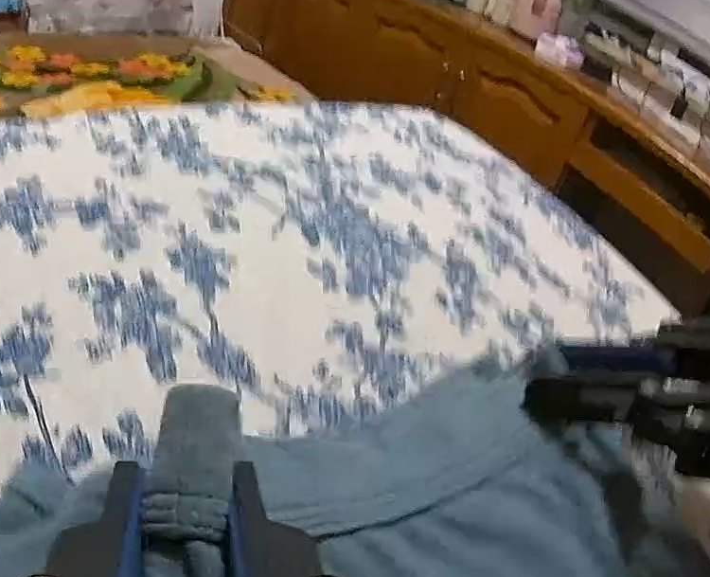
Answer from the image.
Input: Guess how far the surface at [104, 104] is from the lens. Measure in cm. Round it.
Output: I'd say 95 cm.
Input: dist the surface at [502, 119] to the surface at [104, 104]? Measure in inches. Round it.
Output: 39 in
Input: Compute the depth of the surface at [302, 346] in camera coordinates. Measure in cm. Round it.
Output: 23 cm or so.
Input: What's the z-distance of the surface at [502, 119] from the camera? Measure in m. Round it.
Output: The camera is 1.47 m from the surface at [502, 119].
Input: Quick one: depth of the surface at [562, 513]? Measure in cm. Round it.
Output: I'd estimate 19 cm.
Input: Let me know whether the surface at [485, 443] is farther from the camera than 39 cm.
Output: no
